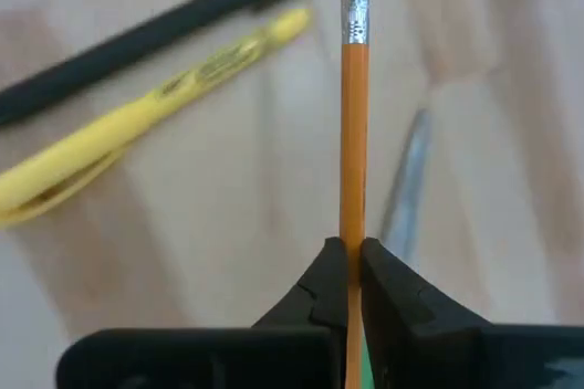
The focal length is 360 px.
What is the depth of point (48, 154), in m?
0.116
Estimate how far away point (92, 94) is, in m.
0.125
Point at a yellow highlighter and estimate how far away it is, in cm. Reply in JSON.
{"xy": [39, 184], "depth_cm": 11.6}
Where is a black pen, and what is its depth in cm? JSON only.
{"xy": [45, 88], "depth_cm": 11.7}
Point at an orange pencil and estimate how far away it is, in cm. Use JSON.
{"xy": [348, 151], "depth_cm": 9.7}
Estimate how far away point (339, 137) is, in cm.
15.6
